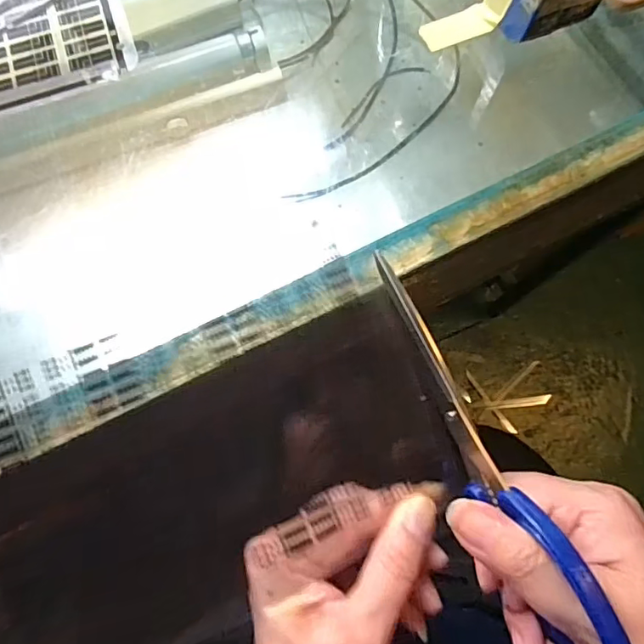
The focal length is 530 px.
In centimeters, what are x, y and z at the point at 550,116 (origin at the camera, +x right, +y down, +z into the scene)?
(21.6, -19.5, 47.3)

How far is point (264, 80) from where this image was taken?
1.478 ft

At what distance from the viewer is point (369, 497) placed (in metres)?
0.25

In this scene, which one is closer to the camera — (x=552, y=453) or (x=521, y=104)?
(x=521, y=104)

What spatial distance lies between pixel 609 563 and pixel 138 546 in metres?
0.45

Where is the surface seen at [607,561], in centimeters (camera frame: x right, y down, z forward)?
(10.7, 8.7, 21.1)

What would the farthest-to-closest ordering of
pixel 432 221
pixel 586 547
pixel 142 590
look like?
pixel 142 590
pixel 432 221
pixel 586 547

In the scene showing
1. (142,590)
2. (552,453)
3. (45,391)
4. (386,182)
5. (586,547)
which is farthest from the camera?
(552,453)

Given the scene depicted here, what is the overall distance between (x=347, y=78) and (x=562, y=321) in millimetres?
752

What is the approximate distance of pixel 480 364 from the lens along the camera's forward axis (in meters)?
1.03

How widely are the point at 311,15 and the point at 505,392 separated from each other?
0.78m

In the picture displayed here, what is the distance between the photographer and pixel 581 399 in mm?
1042

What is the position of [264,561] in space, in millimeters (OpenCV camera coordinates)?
(-24, 99, 240)

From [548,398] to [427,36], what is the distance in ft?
2.88

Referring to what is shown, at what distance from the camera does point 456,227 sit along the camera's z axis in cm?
27.4

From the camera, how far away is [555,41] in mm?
479

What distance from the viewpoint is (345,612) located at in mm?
232

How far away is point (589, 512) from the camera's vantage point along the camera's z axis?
220 mm

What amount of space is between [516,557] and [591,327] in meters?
0.96

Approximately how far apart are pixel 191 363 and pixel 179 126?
297 mm

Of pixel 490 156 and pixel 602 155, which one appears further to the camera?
pixel 490 156

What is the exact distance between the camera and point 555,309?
1.04 m
